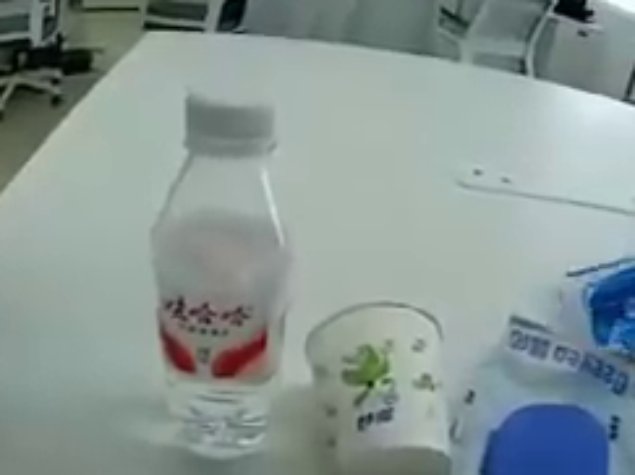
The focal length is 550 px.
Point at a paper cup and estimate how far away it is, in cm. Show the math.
Location: (377, 374)
Edges: (322, 404), (442, 393)
Span in the image = √((442 - 322)² + (404 - 393)²) = 121 px
Actual span ≈ 5.5 cm
Depth = focal length · actual span / span in the image = 550 · 5.5 / 121 = 25.0 cm
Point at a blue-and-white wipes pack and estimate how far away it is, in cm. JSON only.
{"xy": [547, 439], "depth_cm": 28.3}
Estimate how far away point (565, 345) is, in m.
0.332
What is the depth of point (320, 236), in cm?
43.4
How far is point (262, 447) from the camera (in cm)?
27.3
